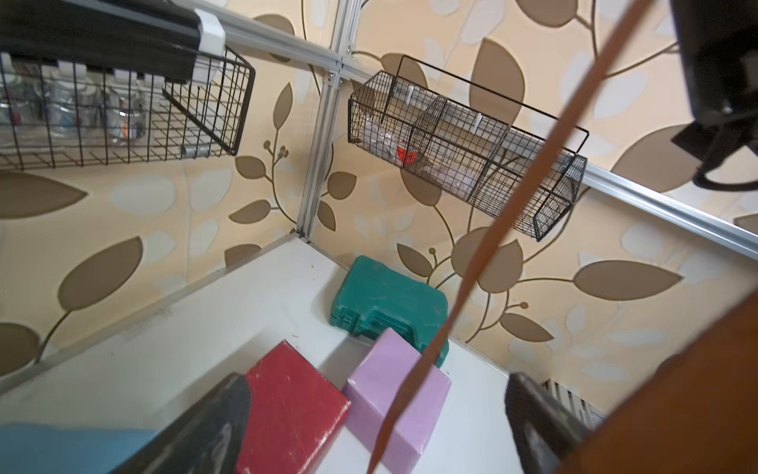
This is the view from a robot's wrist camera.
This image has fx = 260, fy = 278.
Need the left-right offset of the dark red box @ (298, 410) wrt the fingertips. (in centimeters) That's 9.8cm to the left.
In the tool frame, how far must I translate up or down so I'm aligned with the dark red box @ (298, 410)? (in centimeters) The gripper should go 23.7cm down.
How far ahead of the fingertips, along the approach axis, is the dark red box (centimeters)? 13.7cm or so.
